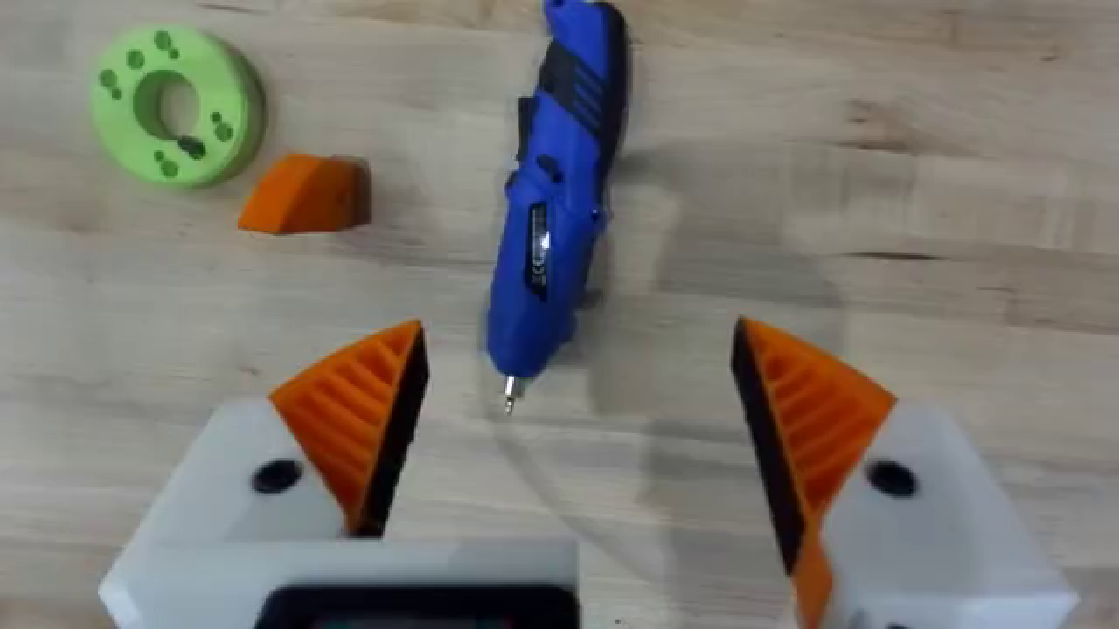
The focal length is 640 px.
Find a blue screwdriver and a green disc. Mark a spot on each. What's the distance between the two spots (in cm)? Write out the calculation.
Blue screwdriver: at (572, 112), depth ≈ 32.6 cm
Green disc: at (152, 58), depth ≈ 34.9 cm
Offset across the image ≈ 23.2 cm
Depth offset = 34.9 - 32.6 = 2.3 cm
Total distance = √(offset across the image² + depth offset²) = √(23.2² + 2.3²) = 23.3 cm
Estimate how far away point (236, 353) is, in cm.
39.2
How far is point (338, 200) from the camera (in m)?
0.347
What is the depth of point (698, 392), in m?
0.382
